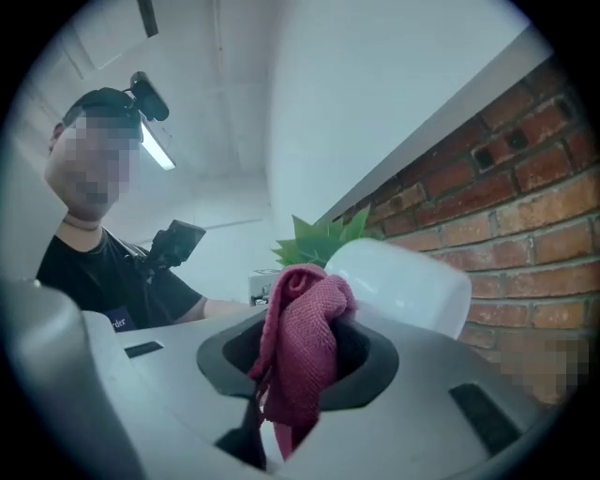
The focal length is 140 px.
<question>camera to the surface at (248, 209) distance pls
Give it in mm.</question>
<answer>2552 mm</answer>
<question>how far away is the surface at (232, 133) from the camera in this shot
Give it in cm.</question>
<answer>166.4 cm</answer>
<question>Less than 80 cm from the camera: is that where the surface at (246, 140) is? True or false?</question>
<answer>false</answer>
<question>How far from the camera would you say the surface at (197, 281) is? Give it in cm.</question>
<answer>219.0 cm</answer>
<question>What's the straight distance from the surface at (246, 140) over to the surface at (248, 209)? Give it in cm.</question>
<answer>120.4 cm</answer>
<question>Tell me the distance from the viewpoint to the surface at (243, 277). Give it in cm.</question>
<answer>234.2 cm</answer>
